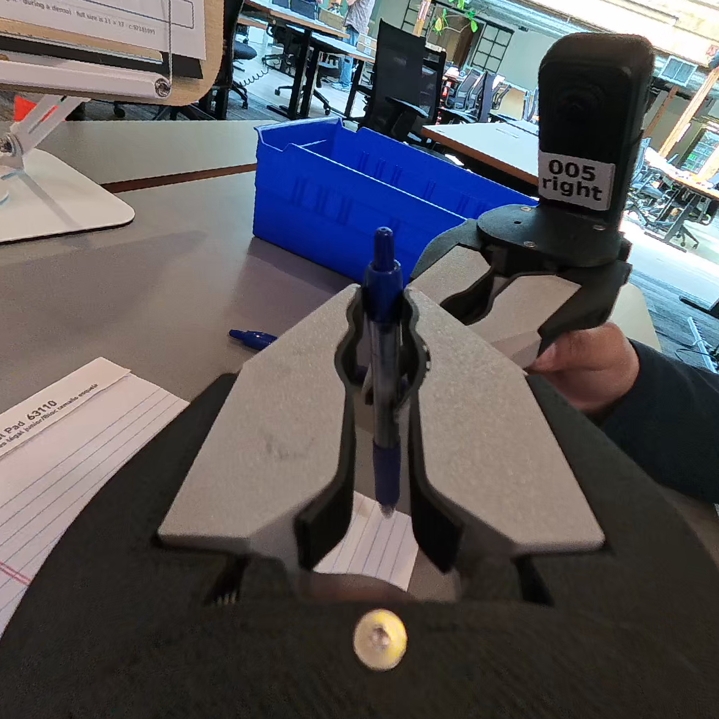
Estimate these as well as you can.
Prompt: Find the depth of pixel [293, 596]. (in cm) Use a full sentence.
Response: From the viewpoint of this photo, pixel [293, 596] is 6.0 centimeters away.

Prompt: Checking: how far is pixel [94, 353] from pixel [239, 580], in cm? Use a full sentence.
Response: distance from pixel [94, 353] to pixel [239, 580] is roughly 24.8 centimeters

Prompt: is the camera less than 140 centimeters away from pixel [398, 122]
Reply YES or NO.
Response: NO

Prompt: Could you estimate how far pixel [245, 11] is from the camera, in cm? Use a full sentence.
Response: Relative to the camera, pixel [245, 11] sits at a depth of 313.7 centimeters.

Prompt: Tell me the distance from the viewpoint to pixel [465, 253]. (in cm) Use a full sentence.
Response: In camera coordinates, pixel [465, 253] has a depth of 21.4 centimeters.

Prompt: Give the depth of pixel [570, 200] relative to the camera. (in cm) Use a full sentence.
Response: Pixel [570, 200] lies at roughly 22.5 centimeters from the camera.

